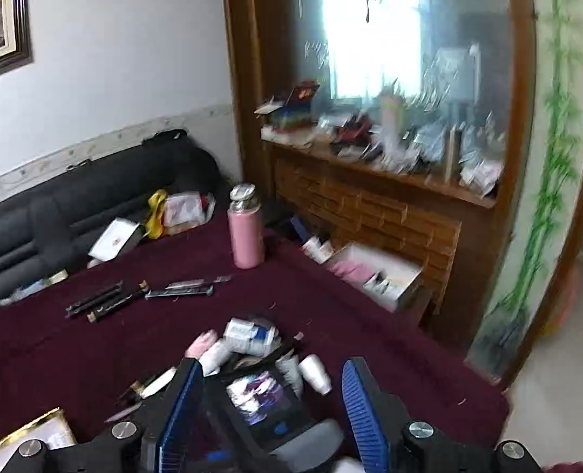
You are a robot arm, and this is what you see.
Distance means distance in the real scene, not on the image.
[request] Point column 393, row 179 to point column 129, row 39, how far? Roughly is fine. Tell me briefly.
[reply] About 1.5 m apart.
[request] What's the distance from my viewpoint to point column 19, row 310? Roughly is fine. Tell me briefly.
[reply] About 0.6 m from the camera.
[request] Check which of point column 194, row 224 and point column 393, row 179 is farther from the camera. Answer in a sentence.
[reply] Point column 194, row 224 is deeper.
[request] Is point column 292, row 100 out past 0.82 m from the camera?
[reply] Yes
[request] How far is point column 181, row 177 from where the picture was taken? Roughly is fine. Tell me briefly.
[reply] Approximately 1.7 m.
[request] Depth of point column 116, row 189 from the viewer? Roughly is fine. Tell me briefly.
[reply] 1.5 m from the camera.
[request] If you stretched a string from point column 181, row 177 straight to point column 116, row 189, how long would it be? Roughly is fine. Tell me briefly.
[reply] Roughly 0.4 m in a straight line.
[request] Where along the depth axis is point column 129, row 39, counting from the camera? Roughly is fine. Answer in a sentence.
[reply] I'd say 1.4 m.
